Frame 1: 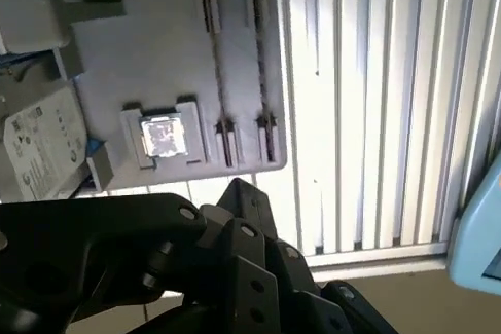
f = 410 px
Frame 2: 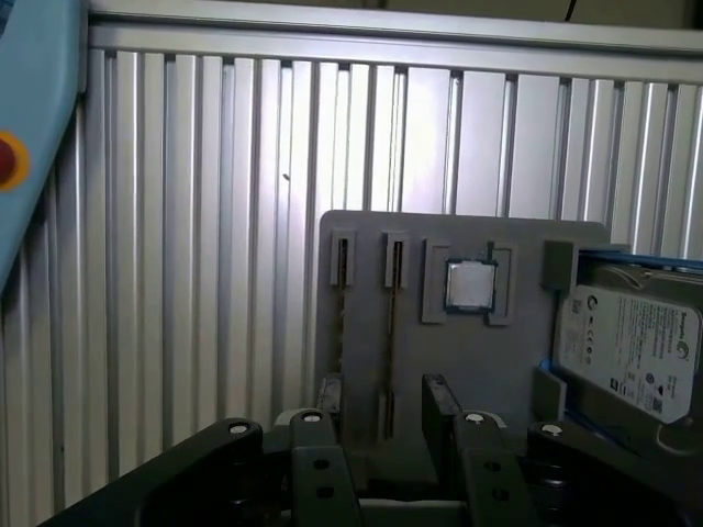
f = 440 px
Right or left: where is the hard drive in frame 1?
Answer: left
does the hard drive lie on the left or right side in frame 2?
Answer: right
